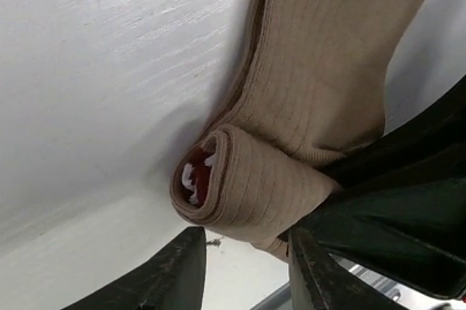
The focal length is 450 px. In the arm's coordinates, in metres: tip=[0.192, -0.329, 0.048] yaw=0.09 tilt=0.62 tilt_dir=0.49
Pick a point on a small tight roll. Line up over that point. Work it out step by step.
Small tight roll: pixel (238, 184)
Spot straight below the gripper: (223, 208)
Gap right in the image: about 0.007 m
Gap up in the image: about 0.007 m
Image right, in the arm's axes = (cos(yaw), sin(yaw)) = (cos(0.09), sin(0.09)) = (0.996, 0.090)
Image up, in the arm's axes = (-sin(yaw), cos(yaw)) = (-0.090, 0.996)
Move = gap right * image right + gap up * image up = 0.007 * (0.996, 0.090) + 0.007 * (-0.090, 0.996) = (0.006, 0.008) m
New position = tip + move = (0.192, -0.329) + (0.006, 0.008) = (0.198, -0.321) m
Distance to move = sqrt(0.006^2 + 0.008^2) = 0.010 m
Already lined up (within 0.02 m)? 0.010 < 0.02, so yes
